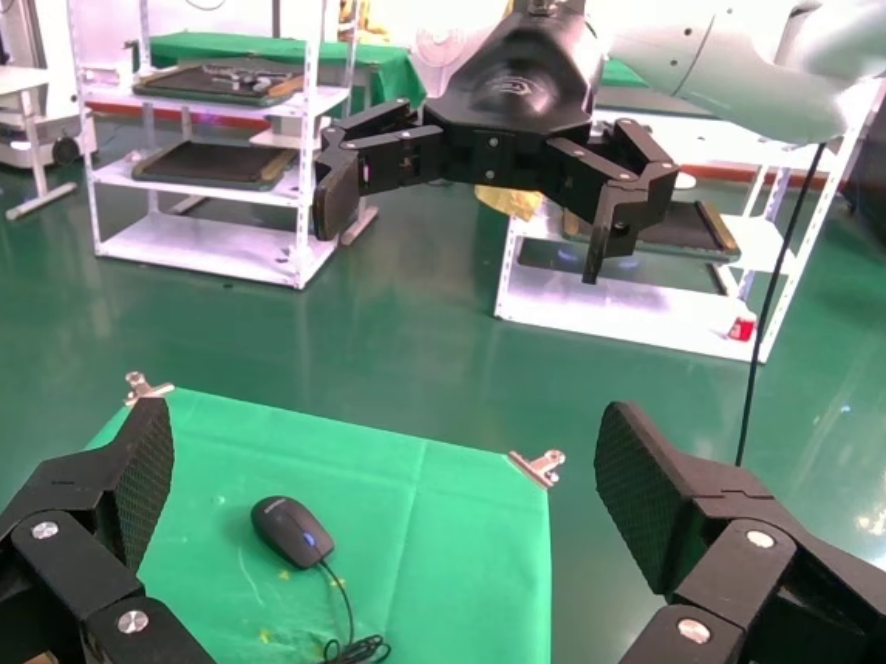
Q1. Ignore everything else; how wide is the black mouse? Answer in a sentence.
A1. My estimate is 5.3cm.

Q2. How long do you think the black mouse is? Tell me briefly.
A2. Best guess, 9.4cm.

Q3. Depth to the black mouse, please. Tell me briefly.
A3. 72.9cm from the camera.

